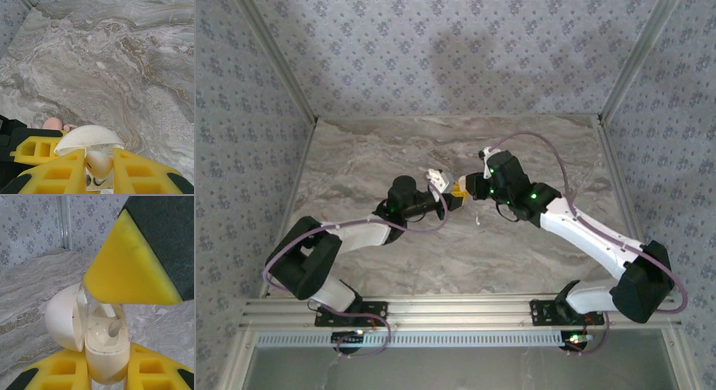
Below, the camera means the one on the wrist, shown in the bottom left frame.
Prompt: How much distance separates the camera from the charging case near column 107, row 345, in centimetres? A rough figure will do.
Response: 7

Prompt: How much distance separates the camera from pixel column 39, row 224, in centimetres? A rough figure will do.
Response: 64

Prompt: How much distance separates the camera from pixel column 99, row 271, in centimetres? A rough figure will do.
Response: 6

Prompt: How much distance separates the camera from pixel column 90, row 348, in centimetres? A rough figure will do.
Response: 7

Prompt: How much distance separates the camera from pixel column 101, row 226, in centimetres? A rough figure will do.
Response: 68

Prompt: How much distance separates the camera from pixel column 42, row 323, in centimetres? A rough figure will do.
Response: 35

